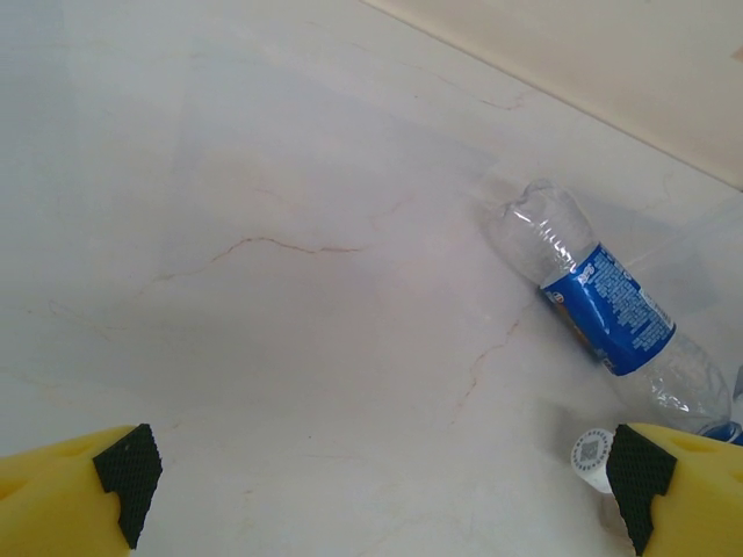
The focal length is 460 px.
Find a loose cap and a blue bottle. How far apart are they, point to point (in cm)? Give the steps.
Loose cap: pixel (593, 451), depth: about 24.7 cm
Blue bottle: pixel (604, 308), depth: about 29.5 cm
Difference across the image: about 8.1 cm
Depth difference = 29.5 - 24.7 = 4.8 cm
Straight-line distance = sqrt(difference across the image^2 + depth difference^2) = sqrt(8.1^2 + 4.8^2) = 9.4 cm
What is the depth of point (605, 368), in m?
0.335
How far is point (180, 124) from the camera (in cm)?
26.9
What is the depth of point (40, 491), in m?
0.067
